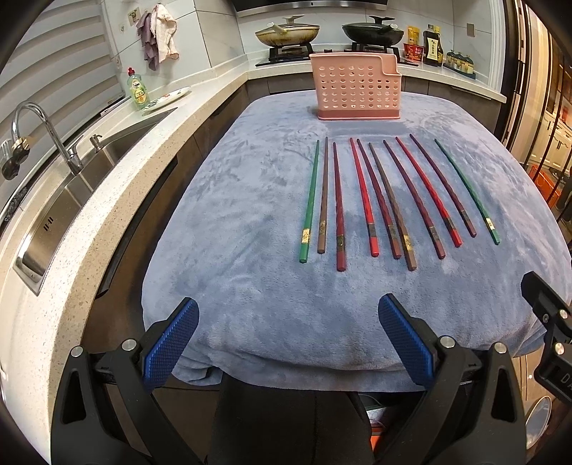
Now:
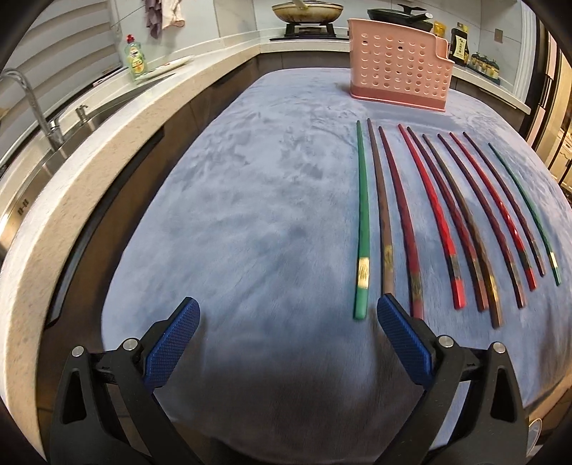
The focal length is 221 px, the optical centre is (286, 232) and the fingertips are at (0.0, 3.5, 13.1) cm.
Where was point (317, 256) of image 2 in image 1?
[279, 230]
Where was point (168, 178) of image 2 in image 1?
[185, 193]
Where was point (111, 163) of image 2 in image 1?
[144, 184]
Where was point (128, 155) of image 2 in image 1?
[154, 178]
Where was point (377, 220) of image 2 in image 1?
[319, 207]
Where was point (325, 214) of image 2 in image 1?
[286, 207]
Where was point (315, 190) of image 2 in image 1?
[281, 193]
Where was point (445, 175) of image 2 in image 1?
[380, 171]
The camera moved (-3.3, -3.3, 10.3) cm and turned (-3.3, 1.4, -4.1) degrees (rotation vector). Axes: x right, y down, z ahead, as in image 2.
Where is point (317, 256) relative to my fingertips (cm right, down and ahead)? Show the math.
Same point in image 1: (279, 230)
Lens distortion: small
With the camera's turn undone = (279, 230) rotated by (3.3, -1.4, 4.1) degrees = (274, 217)
Disparity in x = 274 - 317 = -43 px
Pixels from centre = 274 - 286 = -12 px
Depth = (focal length * move right - pixels from centre * move ahead) / disparity = (221 * (-3.3) - (-12) * 10.3) / (-43) = (-729.3 - (-123.6)) / (-43) = -605.7 / (-43) = 14.1 cm
Right of the camera = (x - centre x) * depth / focal length = (317 - 286) * 14.1 / 221 = 2.0 cm
Down from the camera = (y - centre y) * depth / focal length = (256 - 232) * 14.1 / 221 = 1.5 cm
Offset = (right, down, depth) - fingertips = (2.0, 1.5, 14.1) - (0.0, 3.5, 13.1) = (2.0, -2.0, 1.0) cm
Between the fingers? maybe
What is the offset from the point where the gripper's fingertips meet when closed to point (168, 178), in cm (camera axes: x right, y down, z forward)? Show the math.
Same point in image 1: (185, 193)
Lens distortion: too large to triangulate
Estimated depth ≈ 22.1 cm
Right of the camera ≈ -13.6 cm
Down from the camera ≈ -6.2 cm
Offset = (right, down, depth) - fingertips = (-13.6, -6.2, 22.1) - (0.0, 3.5, 13.1) = (-13.6, -9.7, 9.0) cm
Between the fingers? no
